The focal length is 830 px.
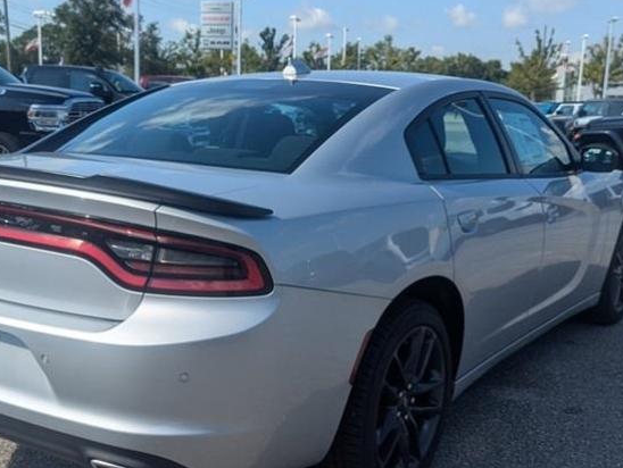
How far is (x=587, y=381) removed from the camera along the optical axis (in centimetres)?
440

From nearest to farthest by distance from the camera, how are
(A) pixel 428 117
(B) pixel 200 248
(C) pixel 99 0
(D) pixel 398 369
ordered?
(B) pixel 200 248, (D) pixel 398 369, (A) pixel 428 117, (C) pixel 99 0

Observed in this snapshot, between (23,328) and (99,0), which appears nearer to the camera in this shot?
(23,328)

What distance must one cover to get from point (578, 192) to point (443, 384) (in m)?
1.89

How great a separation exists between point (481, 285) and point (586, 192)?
161cm

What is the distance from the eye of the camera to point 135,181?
2445 mm

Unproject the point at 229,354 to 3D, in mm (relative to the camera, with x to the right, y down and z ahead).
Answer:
(-222, 325, 2217)

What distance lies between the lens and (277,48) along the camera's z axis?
68.2 meters

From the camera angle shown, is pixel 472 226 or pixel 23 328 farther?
pixel 472 226

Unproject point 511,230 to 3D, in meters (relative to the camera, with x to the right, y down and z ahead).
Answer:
(0.86, -0.01, 3.68)

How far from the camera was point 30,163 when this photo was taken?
3001mm

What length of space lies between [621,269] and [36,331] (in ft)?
13.9

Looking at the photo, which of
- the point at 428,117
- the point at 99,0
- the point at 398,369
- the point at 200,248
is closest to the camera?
the point at 200,248

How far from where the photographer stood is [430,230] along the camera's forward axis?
9.93 feet

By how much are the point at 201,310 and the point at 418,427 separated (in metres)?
1.21

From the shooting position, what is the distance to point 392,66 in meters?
61.2

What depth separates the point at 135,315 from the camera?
2253 millimetres

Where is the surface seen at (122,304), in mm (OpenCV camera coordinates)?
(-525, 197, 2279)

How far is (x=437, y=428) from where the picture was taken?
3.18 m

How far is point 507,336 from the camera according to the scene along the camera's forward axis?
388 cm

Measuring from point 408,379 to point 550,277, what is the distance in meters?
1.56

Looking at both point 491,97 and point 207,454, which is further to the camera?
point 491,97

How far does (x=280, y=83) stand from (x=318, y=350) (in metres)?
1.62
